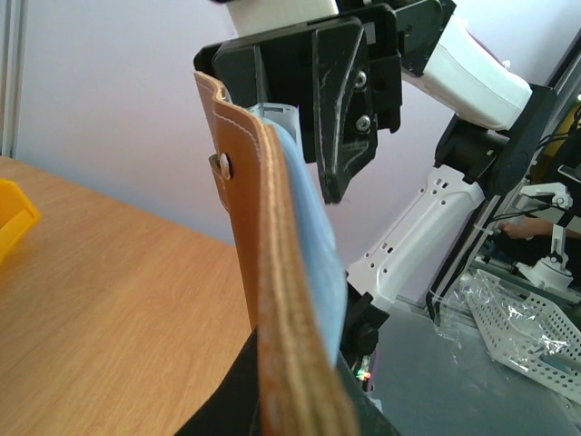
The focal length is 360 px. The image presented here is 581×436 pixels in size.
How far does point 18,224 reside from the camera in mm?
510

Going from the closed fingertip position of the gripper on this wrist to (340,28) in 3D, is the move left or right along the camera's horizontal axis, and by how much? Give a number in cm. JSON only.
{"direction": "right", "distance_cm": 2.1}

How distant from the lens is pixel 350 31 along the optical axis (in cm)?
14.2

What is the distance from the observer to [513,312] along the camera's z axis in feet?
2.34

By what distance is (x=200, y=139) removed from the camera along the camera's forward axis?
0.73 meters

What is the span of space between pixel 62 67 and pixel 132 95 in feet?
0.50

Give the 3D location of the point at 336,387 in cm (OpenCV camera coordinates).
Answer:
(0.8, 2.9, 6.0)

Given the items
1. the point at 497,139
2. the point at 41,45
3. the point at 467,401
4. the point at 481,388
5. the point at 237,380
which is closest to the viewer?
the point at 237,380

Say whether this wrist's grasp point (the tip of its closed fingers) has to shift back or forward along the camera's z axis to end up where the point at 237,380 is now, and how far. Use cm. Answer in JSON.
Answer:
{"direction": "back", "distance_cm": 3.2}

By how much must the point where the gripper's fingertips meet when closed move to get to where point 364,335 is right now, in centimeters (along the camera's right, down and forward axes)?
(9.5, 11.5, 34.4)

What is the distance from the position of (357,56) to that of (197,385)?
1.363 feet

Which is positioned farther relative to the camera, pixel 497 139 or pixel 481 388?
pixel 481 388

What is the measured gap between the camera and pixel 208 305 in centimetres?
56.2

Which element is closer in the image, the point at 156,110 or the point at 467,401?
the point at 467,401

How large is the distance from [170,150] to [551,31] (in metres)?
0.72

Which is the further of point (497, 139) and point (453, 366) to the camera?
point (453, 366)

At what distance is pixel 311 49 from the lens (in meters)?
0.16

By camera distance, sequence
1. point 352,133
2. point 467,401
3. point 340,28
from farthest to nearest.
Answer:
point 467,401
point 352,133
point 340,28

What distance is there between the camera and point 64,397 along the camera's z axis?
1.180ft

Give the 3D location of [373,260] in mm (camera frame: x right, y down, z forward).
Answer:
(110, 57, 455)

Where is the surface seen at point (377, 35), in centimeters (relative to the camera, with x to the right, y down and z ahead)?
(4.3, -8.7, 17.1)

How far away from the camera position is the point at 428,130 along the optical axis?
680 mm

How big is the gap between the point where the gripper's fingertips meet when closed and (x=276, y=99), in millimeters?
119

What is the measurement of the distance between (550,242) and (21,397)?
4.825 ft

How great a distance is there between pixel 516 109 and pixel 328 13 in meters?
0.31

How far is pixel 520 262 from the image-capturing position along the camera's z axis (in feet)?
4.21

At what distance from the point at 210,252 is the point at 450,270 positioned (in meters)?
0.51
